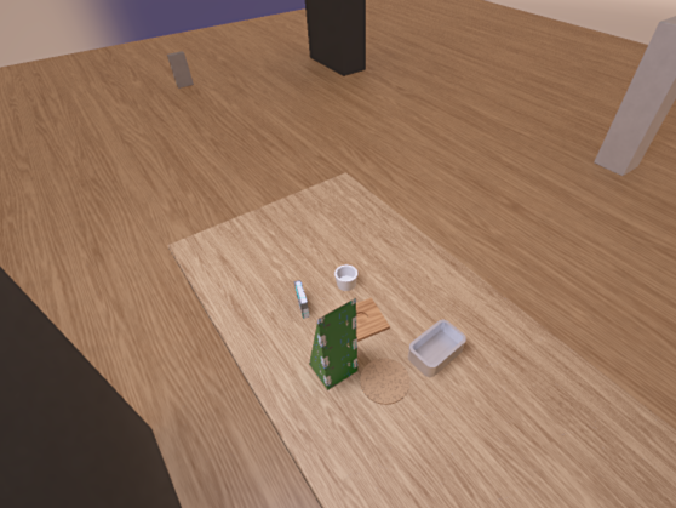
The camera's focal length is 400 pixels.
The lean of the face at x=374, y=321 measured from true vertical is 88 deg.
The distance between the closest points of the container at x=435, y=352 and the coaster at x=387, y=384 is 0.017 m.
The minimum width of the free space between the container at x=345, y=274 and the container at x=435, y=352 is 0.185 m.
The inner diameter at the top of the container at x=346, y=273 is 0.041 m.
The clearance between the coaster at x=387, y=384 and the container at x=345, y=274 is 0.173 m.
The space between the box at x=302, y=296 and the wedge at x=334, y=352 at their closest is 0.090 m.
